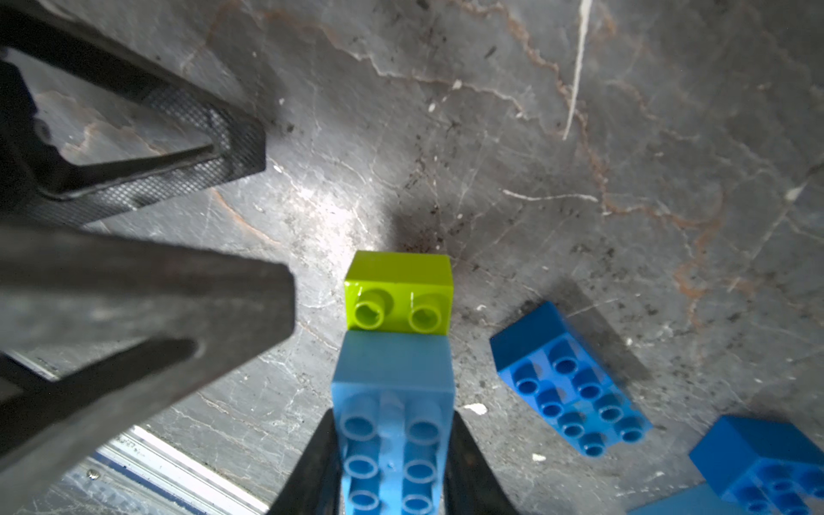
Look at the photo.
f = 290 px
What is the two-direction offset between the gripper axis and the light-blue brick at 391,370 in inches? 0.1 inches to the left / 1.1 inches up
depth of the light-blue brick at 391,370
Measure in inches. 3.1 inches
